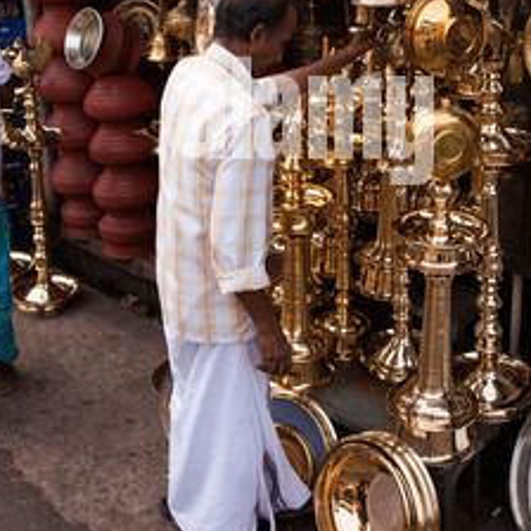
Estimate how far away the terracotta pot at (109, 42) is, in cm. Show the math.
Opposite edges: (114, 14), (98, 76)
True span ≈ 29.6 cm
Apparent span = √((114 - 98)² + (76 - 14)²) = 64 px
Focal length ≈ 820 px
Depth = focal length · true span / apparent span = 820 · 29.6 / 64 = 379.2 cm
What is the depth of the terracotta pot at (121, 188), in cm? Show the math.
Opposite edges: (92, 188), (157, 188)
True span ≈ 30.9 cm
Apparent span = 157 - 92 = 65 px
Depth = focal length · true span / apparent span = 820 · 30.9 / 65 = 389.8 cm
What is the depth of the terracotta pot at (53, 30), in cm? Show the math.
Opposite edges: (70, 7), (53, 52)
True span ≈ 24.3 cm
Apparent span = √((70 - 53)² + (52 - 7)²) = 48 px
Depth = focal length · true span / apparent span = 820 · 24.3 / 48 = 415.1 cm
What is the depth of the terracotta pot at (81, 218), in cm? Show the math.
Opposite edges: (79, 198), (79, 239)
True span ≈ 21.1 cm
Apparent span = 239 - 198 = 41 px
Depth = focal length · true span / apparent span = 820 · 21.1 / 41 = 422.0 cm
